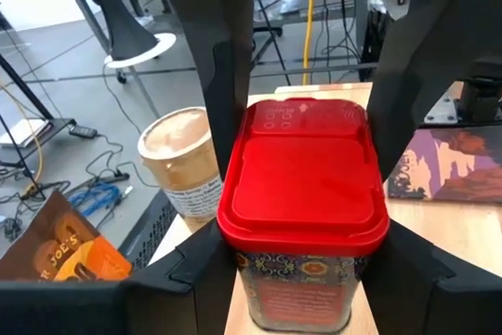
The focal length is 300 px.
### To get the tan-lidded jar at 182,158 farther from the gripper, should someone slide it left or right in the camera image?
left

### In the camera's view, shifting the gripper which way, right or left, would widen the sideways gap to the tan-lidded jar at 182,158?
right

